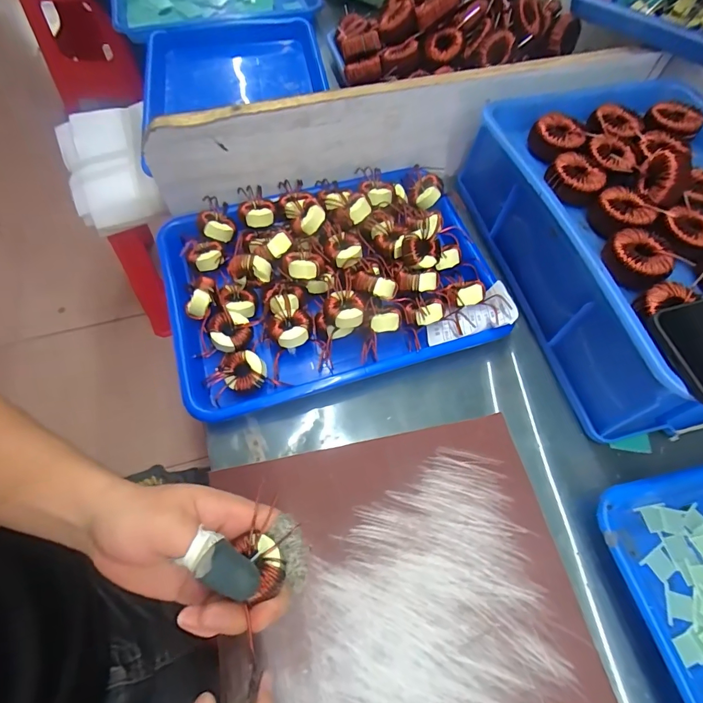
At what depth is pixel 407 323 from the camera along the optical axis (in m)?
0.423

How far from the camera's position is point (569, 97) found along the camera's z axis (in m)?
0.435

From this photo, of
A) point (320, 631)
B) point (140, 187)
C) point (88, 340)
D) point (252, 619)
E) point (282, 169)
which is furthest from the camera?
point (88, 340)

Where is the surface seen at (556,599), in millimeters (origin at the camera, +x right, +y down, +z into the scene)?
(163, 198, 332)

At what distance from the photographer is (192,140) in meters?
0.411

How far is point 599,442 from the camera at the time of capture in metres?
0.388

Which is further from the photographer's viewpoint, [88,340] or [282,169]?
[88,340]

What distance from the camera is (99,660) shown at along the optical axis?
357 millimetres

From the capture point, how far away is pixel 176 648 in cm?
42.7

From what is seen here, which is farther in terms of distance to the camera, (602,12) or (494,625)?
(602,12)

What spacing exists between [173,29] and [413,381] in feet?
2.114

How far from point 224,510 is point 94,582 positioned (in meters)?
0.216

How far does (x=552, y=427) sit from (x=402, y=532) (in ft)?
0.561

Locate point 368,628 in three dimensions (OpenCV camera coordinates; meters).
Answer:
(0.013, 0.217, 0.324)

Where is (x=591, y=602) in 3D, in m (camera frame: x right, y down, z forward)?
(0.188, 0.197, 0.327)

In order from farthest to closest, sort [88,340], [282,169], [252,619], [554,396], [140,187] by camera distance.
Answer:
[88,340]
[140,187]
[282,169]
[554,396]
[252,619]

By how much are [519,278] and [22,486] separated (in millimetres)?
490

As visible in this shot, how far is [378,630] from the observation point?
12.76 inches

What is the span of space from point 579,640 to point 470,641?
0.083 meters

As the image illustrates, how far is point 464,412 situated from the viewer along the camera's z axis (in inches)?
16.01

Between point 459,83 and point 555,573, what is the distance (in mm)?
470

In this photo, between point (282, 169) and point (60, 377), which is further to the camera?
point (60, 377)

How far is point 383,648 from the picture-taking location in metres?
0.319
